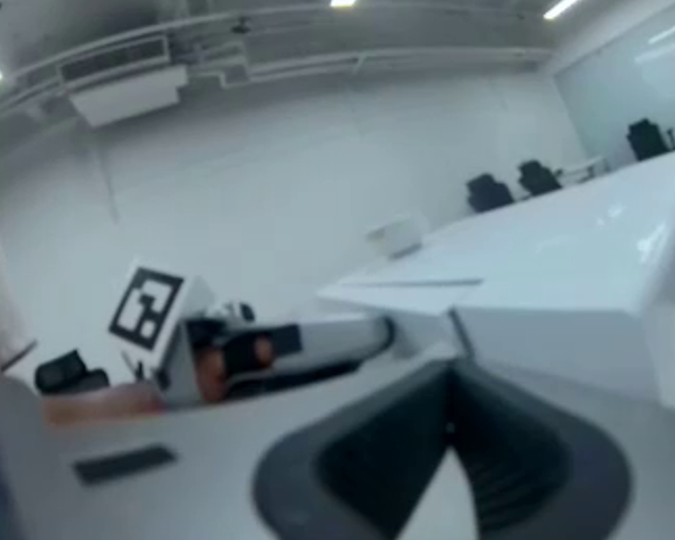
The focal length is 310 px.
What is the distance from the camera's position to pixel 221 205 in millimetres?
3088

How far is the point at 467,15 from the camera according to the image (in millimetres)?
3275

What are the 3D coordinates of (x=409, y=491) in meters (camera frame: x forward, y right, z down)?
(0.088, 0.017, 0.068)

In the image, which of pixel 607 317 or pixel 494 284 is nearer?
pixel 607 317

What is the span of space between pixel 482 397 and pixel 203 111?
3.696 m

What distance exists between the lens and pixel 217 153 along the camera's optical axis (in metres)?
3.094

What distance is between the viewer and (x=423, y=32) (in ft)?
10.460

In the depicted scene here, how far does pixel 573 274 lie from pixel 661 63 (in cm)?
532.0

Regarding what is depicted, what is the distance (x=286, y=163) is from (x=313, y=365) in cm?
324.7

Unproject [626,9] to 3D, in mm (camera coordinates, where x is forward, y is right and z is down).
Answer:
(2186, 3850, -3702)

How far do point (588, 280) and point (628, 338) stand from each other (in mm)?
35

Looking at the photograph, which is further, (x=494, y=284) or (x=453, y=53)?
(x=453, y=53)

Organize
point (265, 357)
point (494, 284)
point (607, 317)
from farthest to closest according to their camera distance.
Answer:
point (265, 357) > point (494, 284) > point (607, 317)

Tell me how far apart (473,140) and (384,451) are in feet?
14.081

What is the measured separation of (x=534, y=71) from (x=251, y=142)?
15.555 ft

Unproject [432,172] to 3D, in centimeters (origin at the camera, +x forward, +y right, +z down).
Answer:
(348.2, 108.8, -115.9)

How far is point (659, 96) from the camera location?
7.705 ft

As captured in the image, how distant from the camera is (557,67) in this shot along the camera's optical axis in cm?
372.7

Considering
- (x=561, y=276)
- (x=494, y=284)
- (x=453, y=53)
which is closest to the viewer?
(x=561, y=276)

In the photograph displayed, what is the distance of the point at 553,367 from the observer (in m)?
0.114

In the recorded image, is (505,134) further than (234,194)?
Yes

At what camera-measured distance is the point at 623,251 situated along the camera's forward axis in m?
0.104

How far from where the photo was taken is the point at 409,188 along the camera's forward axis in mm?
3416
